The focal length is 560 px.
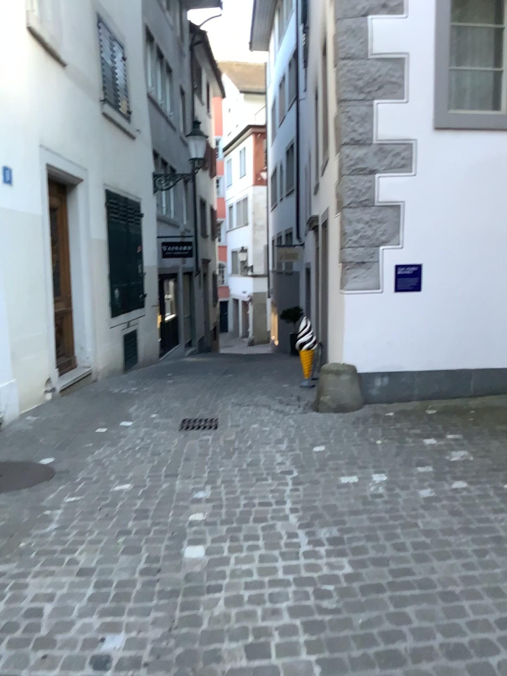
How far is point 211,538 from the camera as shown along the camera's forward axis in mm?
2910

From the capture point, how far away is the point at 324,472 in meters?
3.82

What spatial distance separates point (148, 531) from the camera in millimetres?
3035

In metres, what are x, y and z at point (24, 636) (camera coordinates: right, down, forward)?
(-0.86, 1.15, 2.12)

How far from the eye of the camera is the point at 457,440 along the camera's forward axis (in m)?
4.41

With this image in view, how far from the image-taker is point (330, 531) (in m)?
2.91

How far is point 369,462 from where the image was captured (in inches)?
157

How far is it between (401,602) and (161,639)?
94 centimetres

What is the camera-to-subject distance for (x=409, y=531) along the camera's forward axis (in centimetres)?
285

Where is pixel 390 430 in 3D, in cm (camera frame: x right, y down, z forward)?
(119, 86, 485)

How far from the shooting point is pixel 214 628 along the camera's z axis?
2127mm

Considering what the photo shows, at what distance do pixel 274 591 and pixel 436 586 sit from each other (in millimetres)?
668

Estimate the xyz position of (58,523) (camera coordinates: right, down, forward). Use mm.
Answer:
(-1092, 1080, 3160)

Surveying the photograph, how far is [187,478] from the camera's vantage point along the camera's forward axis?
12.7 ft

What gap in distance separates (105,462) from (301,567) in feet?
7.13
